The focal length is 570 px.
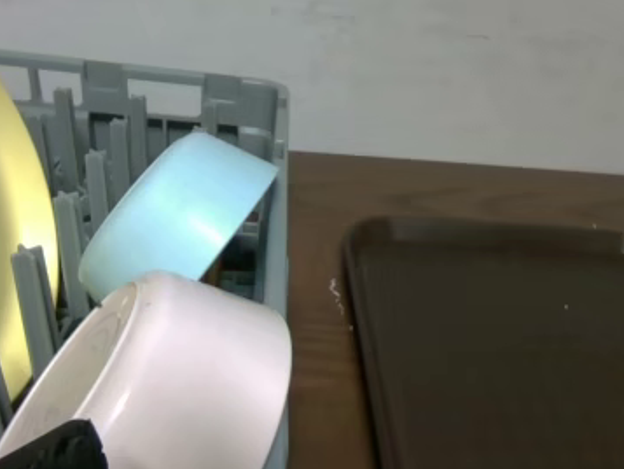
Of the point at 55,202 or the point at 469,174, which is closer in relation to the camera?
the point at 55,202

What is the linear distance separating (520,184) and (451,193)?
0.309 ft

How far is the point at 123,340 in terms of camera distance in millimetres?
146

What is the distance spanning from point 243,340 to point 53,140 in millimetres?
386

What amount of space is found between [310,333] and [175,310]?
21.8 centimetres

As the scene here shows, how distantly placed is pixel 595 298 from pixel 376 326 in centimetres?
18.4

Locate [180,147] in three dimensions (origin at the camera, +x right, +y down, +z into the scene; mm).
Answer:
(-61, -41, 275)

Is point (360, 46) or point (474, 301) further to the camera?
point (360, 46)

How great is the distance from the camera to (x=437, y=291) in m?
0.410

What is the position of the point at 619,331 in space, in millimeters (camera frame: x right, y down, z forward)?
(221, 70, 388)

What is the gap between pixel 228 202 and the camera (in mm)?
259

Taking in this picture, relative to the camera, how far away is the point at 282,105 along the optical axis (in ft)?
1.478

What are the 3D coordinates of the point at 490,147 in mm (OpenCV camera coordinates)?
(201, -97, 624)

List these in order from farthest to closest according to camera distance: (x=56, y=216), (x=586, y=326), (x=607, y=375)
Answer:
1. (x=586, y=326)
2. (x=607, y=375)
3. (x=56, y=216)

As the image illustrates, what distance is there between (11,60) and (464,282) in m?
0.397

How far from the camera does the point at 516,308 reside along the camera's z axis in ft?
1.317

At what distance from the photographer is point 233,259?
0.402 m

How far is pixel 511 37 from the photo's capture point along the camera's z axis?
562 mm

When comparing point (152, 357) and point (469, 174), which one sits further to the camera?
point (469, 174)

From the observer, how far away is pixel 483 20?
55.2cm

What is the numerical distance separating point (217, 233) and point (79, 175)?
26.0cm

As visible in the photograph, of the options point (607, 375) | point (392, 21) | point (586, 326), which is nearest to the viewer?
point (607, 375)

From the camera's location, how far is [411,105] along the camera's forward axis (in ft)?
1.948
